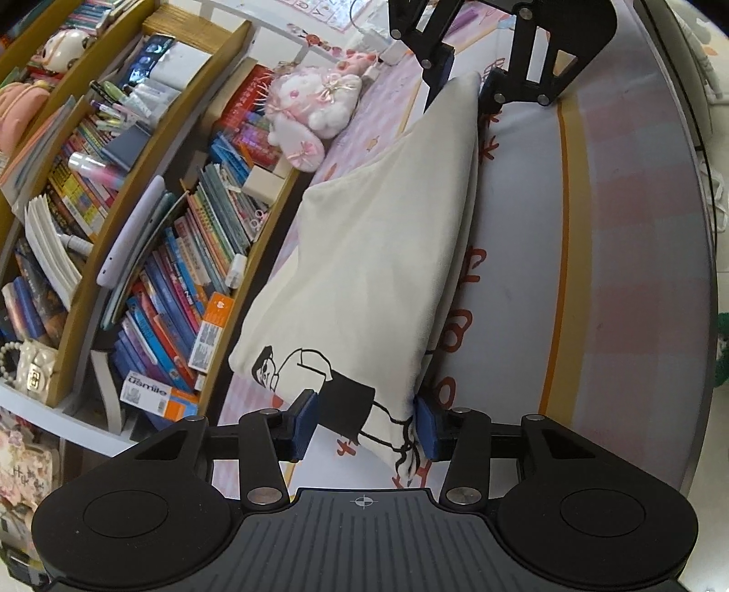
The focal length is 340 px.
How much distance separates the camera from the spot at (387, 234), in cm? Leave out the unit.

20.2

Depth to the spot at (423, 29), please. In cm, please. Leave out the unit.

14.7

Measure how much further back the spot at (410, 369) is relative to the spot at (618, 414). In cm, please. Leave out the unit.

5.9

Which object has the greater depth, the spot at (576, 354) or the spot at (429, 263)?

spot at (429, 263)

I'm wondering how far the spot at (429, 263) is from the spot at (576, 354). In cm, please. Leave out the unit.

7.9

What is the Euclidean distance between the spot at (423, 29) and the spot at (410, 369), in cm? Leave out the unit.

19.2

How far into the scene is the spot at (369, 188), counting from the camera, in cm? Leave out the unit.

26.3

